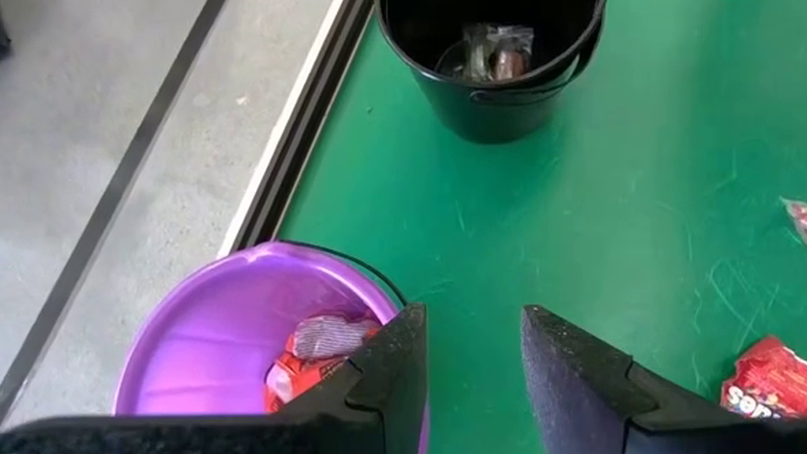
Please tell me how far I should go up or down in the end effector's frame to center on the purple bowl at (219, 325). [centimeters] down by 8.4 centimeters
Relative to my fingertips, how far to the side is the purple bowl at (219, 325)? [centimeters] left by 14.4 centimeters
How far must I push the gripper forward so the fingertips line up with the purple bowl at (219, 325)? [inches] 5.6 inches
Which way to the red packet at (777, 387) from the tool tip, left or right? right
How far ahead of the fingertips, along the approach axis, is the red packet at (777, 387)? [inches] 5.8 inches
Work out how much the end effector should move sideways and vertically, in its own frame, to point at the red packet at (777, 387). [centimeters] right by 21.7 centimeters, down by 13.3 centimeters
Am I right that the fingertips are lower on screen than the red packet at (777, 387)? no
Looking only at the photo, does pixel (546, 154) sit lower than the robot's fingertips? no
